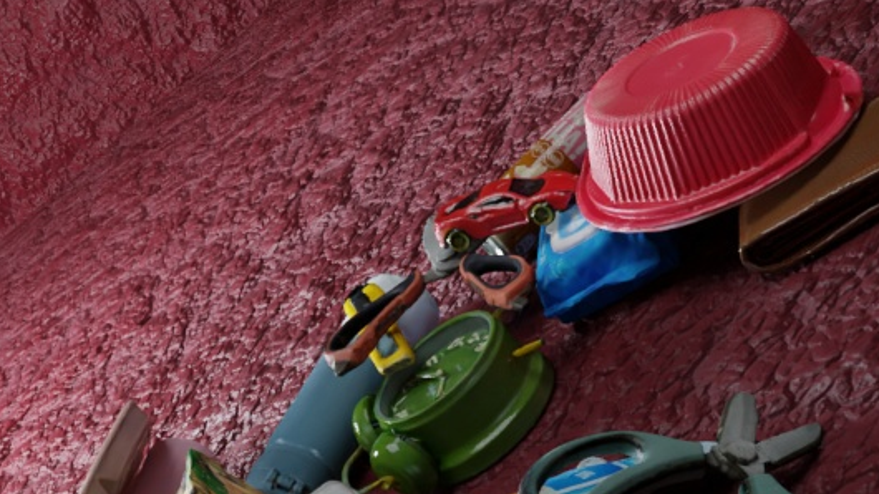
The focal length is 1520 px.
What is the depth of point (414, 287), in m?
1.03
